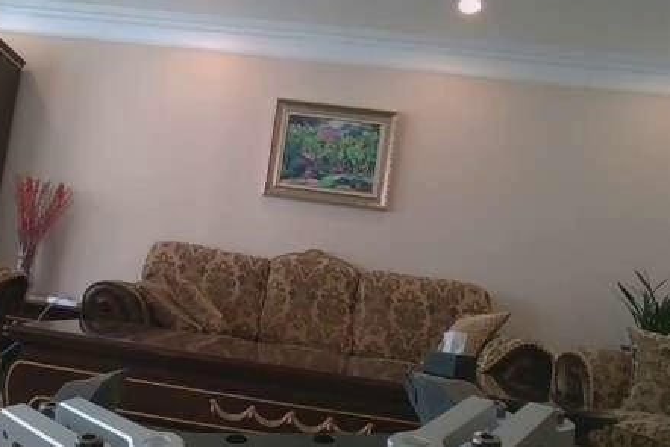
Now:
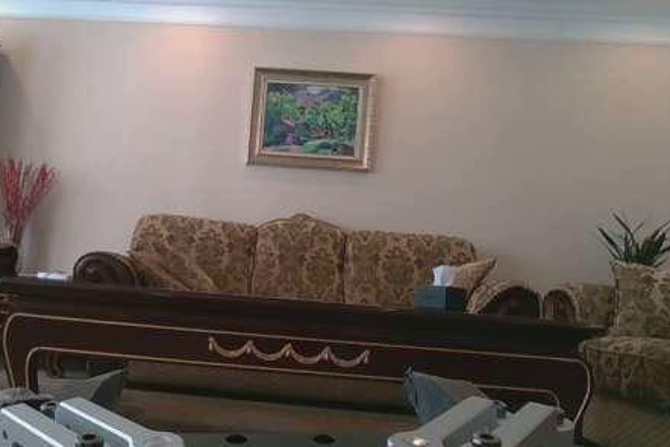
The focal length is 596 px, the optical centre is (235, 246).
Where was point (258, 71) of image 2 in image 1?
[280, 103]
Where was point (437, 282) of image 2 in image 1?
[447, 348]
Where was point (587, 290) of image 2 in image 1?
[602, 356]
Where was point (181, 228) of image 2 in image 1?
[193, 257]
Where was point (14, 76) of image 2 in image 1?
[37, 93]
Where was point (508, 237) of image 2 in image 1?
[524, 285]
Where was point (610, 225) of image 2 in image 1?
[630, 281]
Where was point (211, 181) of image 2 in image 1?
[226, 210]
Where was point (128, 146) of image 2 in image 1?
[145, 170]
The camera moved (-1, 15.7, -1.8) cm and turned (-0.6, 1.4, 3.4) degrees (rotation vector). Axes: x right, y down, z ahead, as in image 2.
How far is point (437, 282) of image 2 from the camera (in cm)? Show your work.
Match in image 1: (447, 348)
Lens distortion: small
Without the rotation = (447, 348) rotated by (0.6, -1.4, -3.4) degrees = (436, 329)
Parallax in y = 329 − 282 = 47 px
Pixels from centre = 329 − 246 = 83 px
Depth = (focal length × move down − pixels from centre × move ahead) / parallax = (596 × 15.7 − 83 × (-1.8)) / 47 = (9357.2 − (-149.4)) / 47 = 9506.6 / 47 = 202.3 cm
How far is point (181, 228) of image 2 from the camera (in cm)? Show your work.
Match in image 1: (193, 257)
Lens distortion: small
Without the rotation = (193, 257) rotated by (0.6, -1.4, -3.4) degrees = (179, 254)
Parallax in y = 254 − 228 = 26 px
Pixels from centre = 254 − 246 = 8 px
Depth = (focal length × move down − pixels from centre × move ahead) / parallax = (596 × 15.7 − 8 × (-1.8)) / 26 = (9357.2 − (-14.4)) / 26 = 9371.6 / 26 = 360.4 cm
